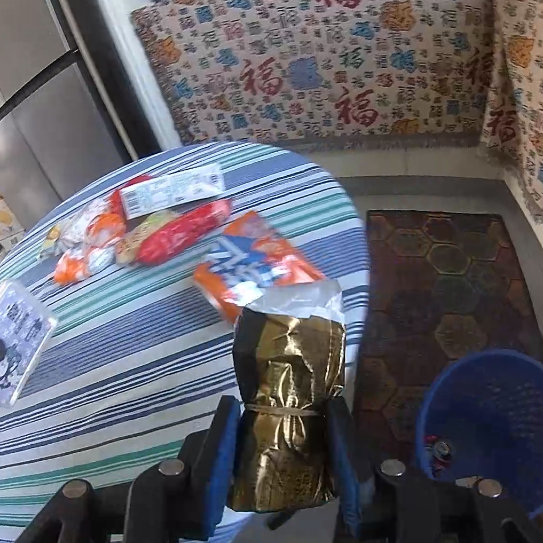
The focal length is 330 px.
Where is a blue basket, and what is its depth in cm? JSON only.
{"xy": [504, 414], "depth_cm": 44.5}
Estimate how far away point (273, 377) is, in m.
0.102
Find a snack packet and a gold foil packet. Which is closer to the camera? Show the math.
Snack packet: at (249, 258), depth ~ 22.9 cm
Gold foil packet: at (291, 335), depth ~ 10.4 cm
Depths: 10.4 < 22.9
Closer: gold foil packet
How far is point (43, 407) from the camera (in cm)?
24.4
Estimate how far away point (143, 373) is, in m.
0.246
